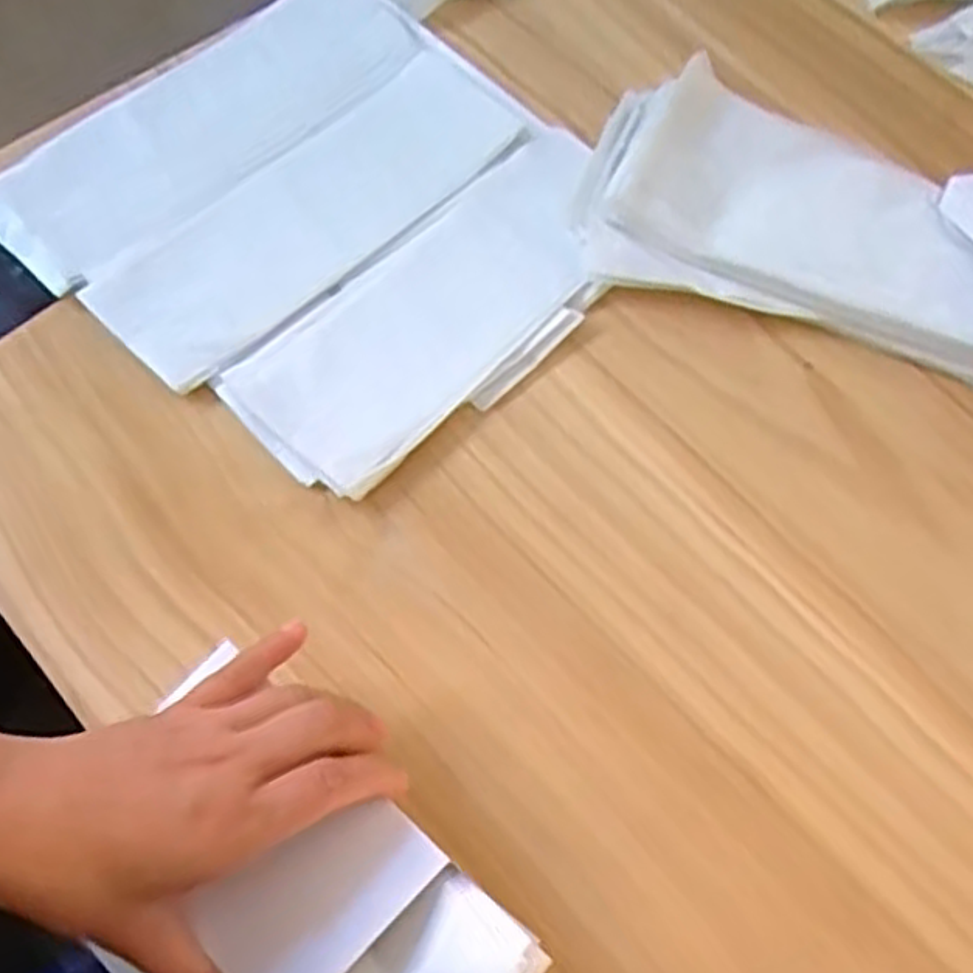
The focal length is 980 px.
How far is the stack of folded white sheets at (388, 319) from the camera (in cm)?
50.6
